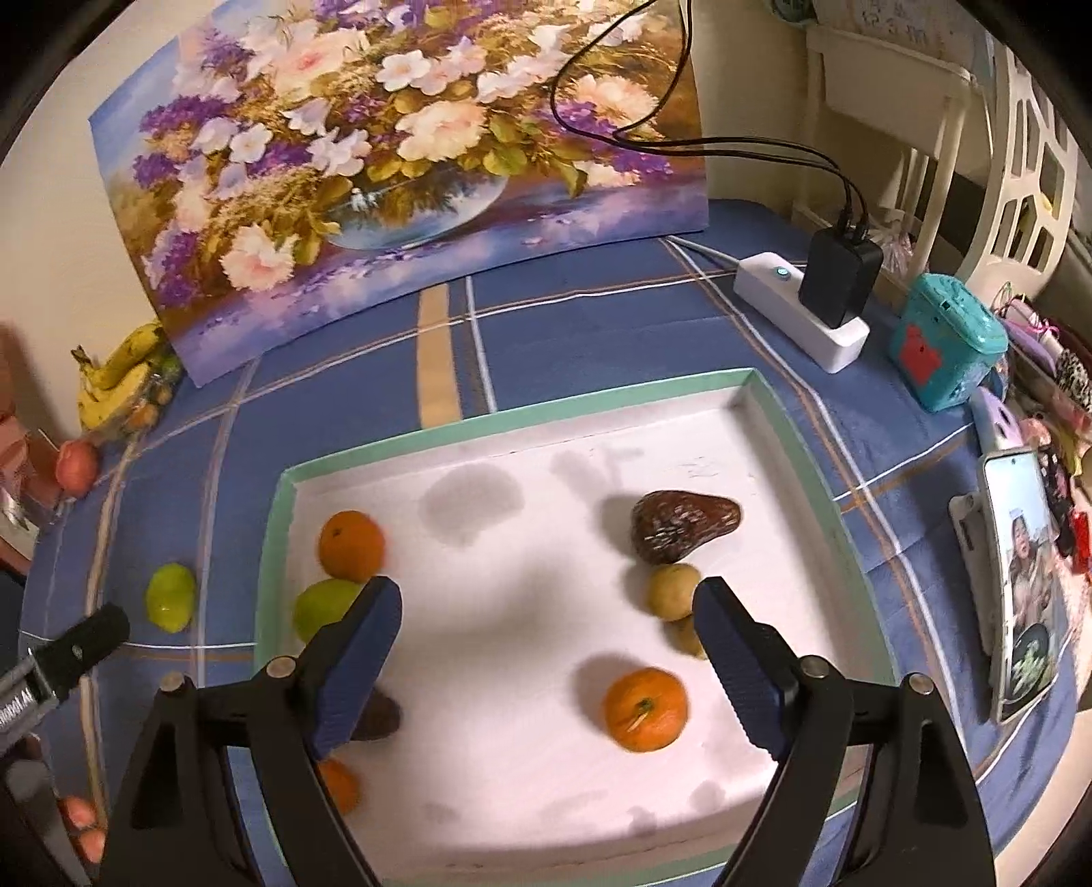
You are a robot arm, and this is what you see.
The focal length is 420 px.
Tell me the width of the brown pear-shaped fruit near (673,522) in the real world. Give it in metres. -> I'd say 0.028 m.
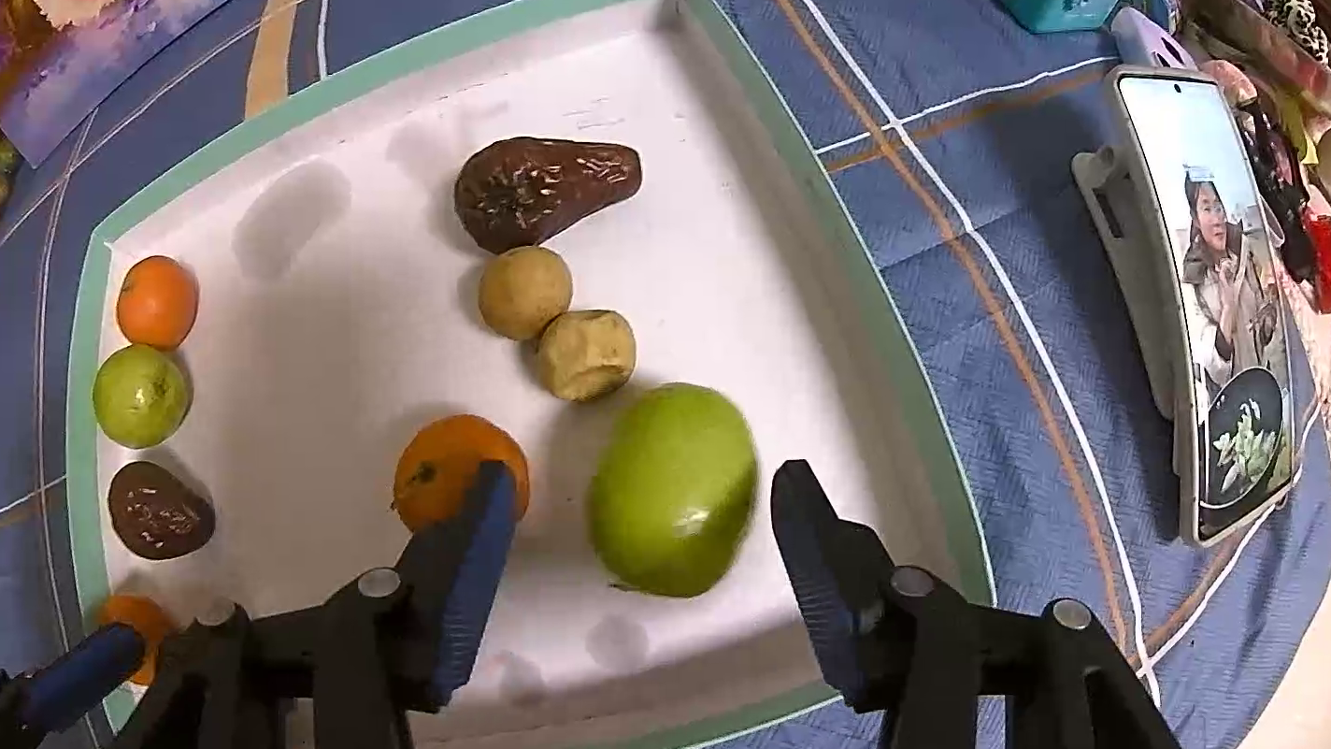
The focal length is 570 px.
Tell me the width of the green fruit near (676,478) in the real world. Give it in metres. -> I'd say 0.034 m.
